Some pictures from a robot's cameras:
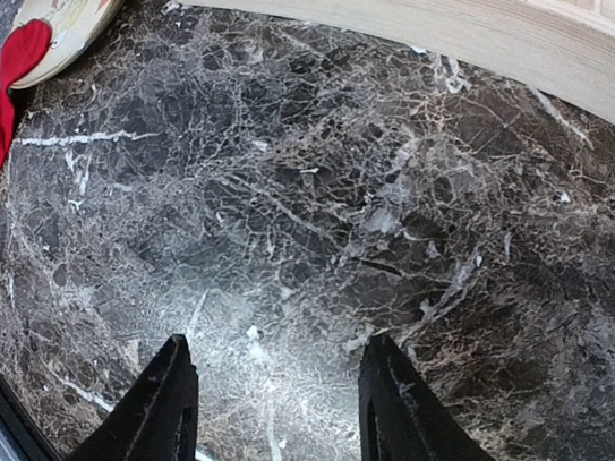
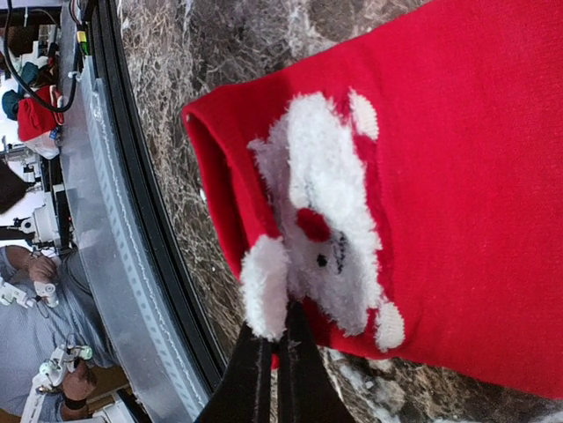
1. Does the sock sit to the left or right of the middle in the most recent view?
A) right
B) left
A
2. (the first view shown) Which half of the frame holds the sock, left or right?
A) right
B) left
B
